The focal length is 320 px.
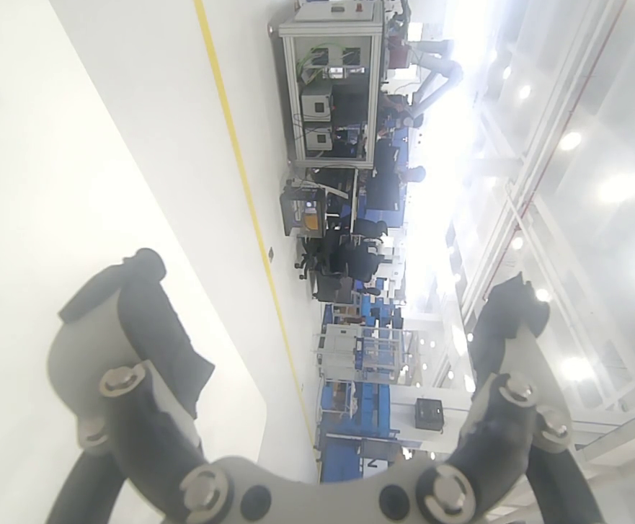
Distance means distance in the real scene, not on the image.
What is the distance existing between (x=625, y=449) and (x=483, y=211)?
4478 mm

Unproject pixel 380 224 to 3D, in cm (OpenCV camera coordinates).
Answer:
(93.2, -52.5, 460.2)

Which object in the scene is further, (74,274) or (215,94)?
(215,94)

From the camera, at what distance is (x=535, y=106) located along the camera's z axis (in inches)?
215.29

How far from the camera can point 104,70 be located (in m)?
1.17

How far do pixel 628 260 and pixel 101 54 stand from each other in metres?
5.86

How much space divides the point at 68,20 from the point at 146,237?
1088 millimetres

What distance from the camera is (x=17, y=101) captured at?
25.2 cm

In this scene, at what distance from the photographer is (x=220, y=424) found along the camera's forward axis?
626 millimetres

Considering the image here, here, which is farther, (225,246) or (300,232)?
(300,232)

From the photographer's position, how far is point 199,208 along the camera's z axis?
1784mm

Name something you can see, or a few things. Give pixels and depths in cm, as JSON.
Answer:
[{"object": "grey cabinet", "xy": [330, 89], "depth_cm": 303.3}]

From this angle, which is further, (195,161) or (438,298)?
(438,298)

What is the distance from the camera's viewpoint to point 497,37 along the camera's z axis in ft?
17.65

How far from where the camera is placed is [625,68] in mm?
4162

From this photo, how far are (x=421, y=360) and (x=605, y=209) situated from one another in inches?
168.82

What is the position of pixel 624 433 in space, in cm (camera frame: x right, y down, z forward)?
(433.4, 242.6, 421.0)

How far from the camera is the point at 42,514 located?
27.6cm
